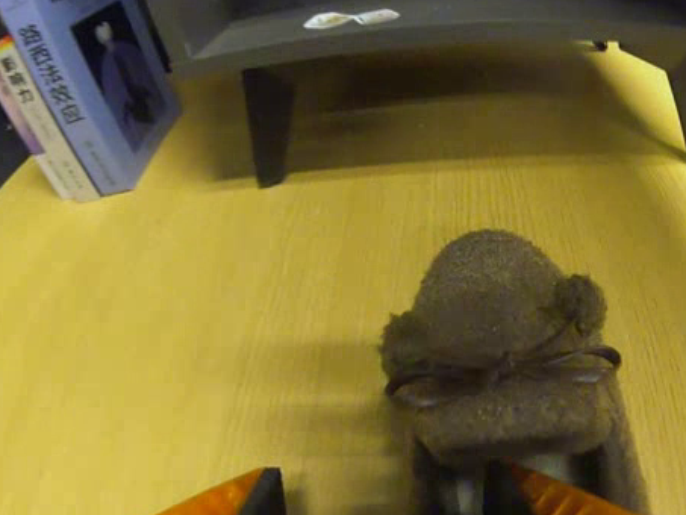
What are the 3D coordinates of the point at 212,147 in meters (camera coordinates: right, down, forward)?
(-0.123, -0.118, 0.445)

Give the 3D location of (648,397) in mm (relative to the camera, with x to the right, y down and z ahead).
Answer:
(145, 76, 196)

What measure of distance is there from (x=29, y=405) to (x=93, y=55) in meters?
0.324

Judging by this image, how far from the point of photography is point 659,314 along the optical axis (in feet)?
0.744

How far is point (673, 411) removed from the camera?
18.7 cm

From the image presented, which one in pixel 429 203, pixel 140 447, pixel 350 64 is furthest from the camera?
pixel 350 64

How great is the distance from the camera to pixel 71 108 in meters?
0.360

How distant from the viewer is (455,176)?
34.1 cm

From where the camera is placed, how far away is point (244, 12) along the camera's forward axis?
1.128ft

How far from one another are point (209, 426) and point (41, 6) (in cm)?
37.1

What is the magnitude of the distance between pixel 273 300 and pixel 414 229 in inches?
4.00

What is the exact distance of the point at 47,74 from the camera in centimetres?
33.1

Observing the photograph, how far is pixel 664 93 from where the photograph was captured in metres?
0.383

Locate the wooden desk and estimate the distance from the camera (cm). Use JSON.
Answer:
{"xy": [79, 356], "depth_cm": 28.8}

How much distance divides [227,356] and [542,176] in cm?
24.8

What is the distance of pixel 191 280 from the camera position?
12.51 inches

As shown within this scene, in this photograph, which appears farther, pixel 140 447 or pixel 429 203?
pixel 429 203

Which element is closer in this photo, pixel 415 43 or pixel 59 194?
pixel 415 43

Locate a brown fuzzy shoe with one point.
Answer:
(503, 349)
